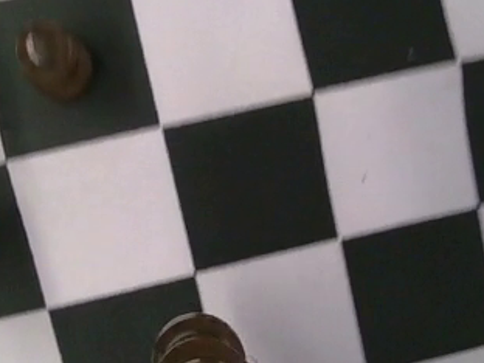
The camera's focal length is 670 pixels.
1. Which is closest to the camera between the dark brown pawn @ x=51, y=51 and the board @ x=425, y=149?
The dark brown pawn is closer to the camera.
